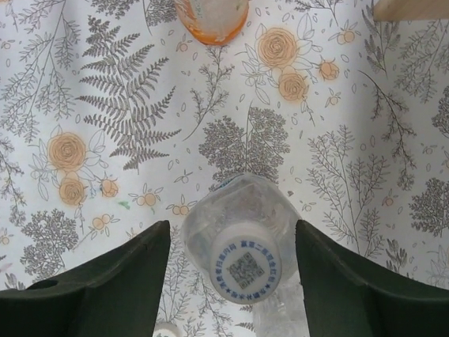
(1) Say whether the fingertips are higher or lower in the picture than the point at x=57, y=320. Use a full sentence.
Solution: The fingertips are higher in the picture.
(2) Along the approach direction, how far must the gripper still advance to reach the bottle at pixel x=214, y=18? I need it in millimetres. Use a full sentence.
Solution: The bottle at pixel x=214, y=18 lies ahead of the gripper tips, along the gripper axis, by 181 mm.
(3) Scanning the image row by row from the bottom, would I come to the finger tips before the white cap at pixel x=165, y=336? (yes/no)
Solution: No.
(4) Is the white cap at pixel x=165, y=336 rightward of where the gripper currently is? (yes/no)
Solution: no
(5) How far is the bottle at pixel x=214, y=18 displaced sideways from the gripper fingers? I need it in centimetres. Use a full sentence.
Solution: The TCP must translate sideways to align with the bottle at pixel x=214, y=18, by 1.6 cm left.
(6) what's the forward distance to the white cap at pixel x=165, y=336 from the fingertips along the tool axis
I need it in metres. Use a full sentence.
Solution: Along the tool axis, the white cap at pixel x=165, y=336 sits beyond the tool tip by 0.005 m.
